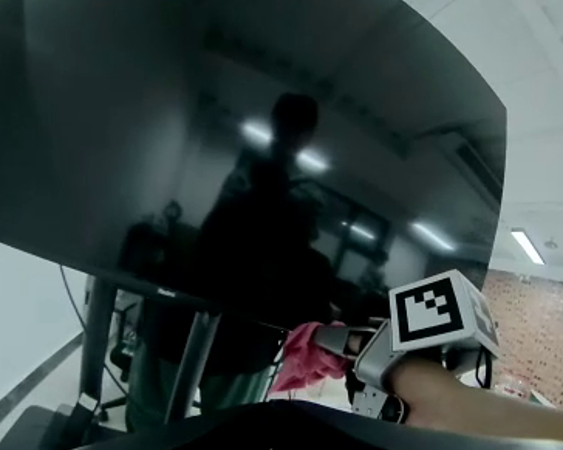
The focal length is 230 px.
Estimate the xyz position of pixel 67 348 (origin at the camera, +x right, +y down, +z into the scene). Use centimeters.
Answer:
(-134.3, 70.7, 98.0)

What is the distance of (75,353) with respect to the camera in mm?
1040

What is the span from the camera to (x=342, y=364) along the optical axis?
0.24 metres

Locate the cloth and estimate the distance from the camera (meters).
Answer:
[305,356], 0.268 meters

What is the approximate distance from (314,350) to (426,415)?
159 millimetres

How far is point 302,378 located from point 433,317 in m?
0.20

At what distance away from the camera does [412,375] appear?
149mm

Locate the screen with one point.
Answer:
(214, 143)

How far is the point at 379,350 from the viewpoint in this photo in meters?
0.17

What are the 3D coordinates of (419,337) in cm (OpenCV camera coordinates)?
(10.5, 7.9, 14.8)

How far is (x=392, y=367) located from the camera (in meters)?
0.16

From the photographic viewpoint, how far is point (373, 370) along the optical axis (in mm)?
164

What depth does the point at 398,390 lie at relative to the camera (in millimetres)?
149

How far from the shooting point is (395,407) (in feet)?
0.48
